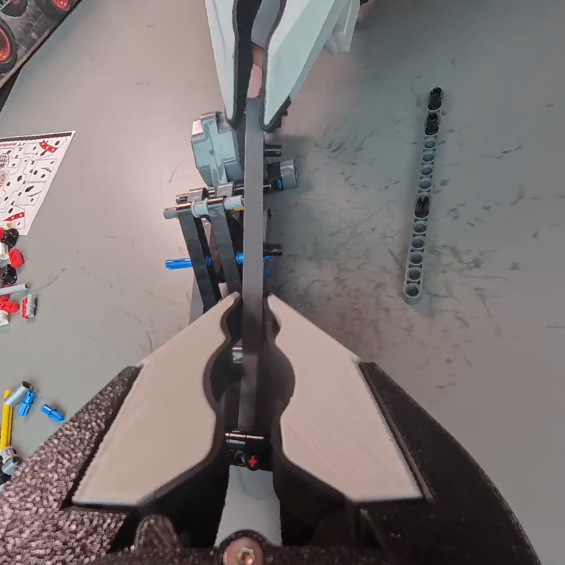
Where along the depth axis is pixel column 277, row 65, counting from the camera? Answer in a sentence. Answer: The range from the camera to pixel column 277, row 65 is 15.3 centimetres.
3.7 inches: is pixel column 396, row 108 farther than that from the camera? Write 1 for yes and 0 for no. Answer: 1
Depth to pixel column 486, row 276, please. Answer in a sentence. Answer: The distance between the lens and pixel column 486, row 276 is 16.0 centimetres.
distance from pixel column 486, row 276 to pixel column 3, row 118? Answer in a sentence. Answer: The real-world distance between pixel column 486, row 276 and pixel column 3, row 118 is approximately 47.3 centimetres.
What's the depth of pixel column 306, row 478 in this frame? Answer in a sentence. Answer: The depth of pixel column 306, row 478 is 6.4 centimetres.
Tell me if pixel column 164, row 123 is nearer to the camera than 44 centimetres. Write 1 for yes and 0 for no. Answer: 1
